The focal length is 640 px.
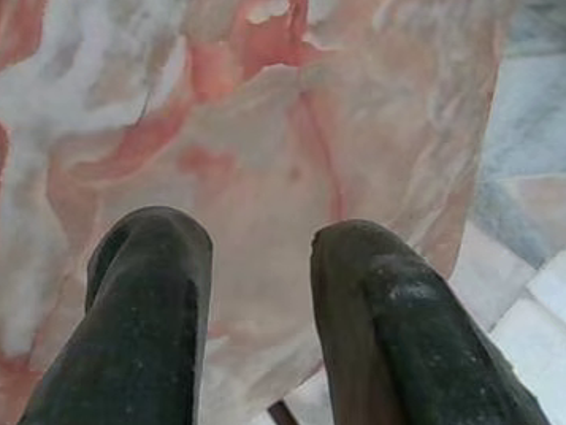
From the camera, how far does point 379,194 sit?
0.487 m

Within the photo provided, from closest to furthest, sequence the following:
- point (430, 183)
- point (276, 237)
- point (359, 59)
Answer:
1. point (359, 59)
2. point (276, 237)
3. point (430, 183)

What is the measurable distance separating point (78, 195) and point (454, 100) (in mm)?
280

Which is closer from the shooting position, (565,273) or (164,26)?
(164,26)

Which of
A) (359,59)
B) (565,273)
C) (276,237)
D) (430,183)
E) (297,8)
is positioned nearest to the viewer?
(297,8)

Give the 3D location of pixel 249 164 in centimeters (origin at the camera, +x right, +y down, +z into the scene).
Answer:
(-2.1, -2.9, 37.4)

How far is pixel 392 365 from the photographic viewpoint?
66mm

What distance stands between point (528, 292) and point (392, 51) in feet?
2.161

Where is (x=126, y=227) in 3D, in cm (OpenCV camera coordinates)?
(-2.5, 0.2, 9.9)

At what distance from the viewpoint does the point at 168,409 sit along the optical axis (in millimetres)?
57

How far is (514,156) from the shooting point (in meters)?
1.093

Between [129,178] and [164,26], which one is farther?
[129,178]

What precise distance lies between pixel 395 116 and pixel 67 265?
0.232 m

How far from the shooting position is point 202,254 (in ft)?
0.285

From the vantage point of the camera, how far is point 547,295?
94.6 centimetres

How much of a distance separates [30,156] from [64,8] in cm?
6.9

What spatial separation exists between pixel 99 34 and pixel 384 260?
8.57 inches

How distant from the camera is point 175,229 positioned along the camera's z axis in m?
0.089

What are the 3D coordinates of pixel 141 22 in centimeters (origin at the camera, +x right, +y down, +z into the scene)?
(-6.1, -8.2, 27.2)

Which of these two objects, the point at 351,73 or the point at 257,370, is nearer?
the point at 351,73

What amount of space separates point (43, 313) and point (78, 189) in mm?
85

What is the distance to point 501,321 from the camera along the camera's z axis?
925 mm

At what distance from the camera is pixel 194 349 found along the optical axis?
0.066 metres
